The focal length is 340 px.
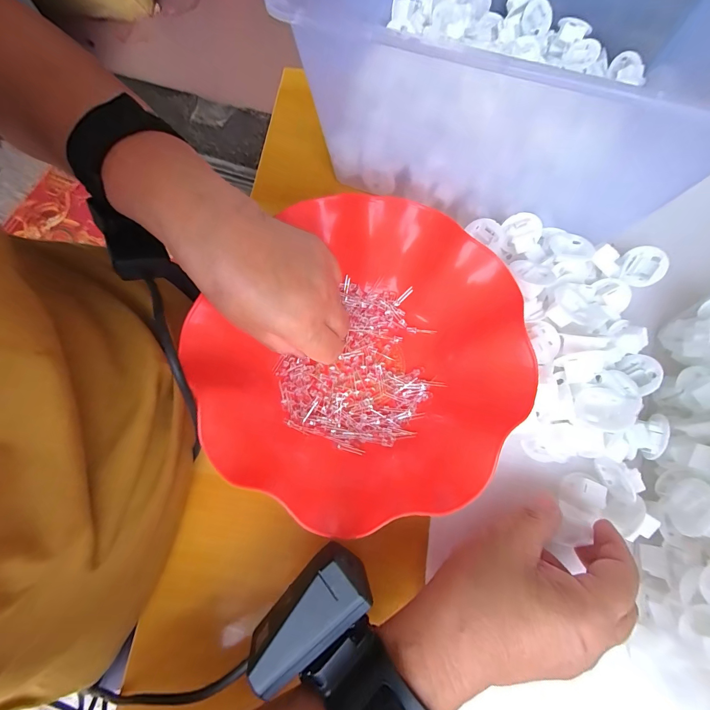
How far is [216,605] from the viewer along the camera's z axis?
0.237 metres

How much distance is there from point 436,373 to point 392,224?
126 mm

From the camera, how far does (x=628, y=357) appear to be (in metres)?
0.271

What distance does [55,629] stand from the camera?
0.196m

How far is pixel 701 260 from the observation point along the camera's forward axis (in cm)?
38.8

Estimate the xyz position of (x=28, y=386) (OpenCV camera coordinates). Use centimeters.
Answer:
(-15.4, 1.5, 16.2)

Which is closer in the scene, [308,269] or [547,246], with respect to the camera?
[308,269]

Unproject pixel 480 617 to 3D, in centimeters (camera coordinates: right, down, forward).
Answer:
(6.1, 12.7, 16.6)

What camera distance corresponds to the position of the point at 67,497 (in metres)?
0.169

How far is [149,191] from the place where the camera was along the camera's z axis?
19.0cm

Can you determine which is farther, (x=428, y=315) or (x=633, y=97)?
(x=428, y=315)

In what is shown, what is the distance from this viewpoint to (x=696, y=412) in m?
0.239

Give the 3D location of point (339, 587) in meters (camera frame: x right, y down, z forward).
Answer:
(-0.008, 0.117, 0.172)

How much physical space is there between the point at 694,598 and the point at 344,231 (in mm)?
325

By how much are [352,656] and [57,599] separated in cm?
16.0

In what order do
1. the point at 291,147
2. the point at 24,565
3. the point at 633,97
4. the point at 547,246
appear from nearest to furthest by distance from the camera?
the point at 24,565, the point at 633,97, the point at 547,246, the point at 291,147

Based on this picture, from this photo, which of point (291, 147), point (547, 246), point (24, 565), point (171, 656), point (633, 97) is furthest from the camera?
point (291, 147)

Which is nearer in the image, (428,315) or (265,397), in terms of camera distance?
(265,397)

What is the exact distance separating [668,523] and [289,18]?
1.327 feet

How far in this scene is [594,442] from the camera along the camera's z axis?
0.234m

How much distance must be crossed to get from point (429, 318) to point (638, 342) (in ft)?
0.524

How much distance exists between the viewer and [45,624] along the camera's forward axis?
0.187m

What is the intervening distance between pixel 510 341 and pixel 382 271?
120 millimetres
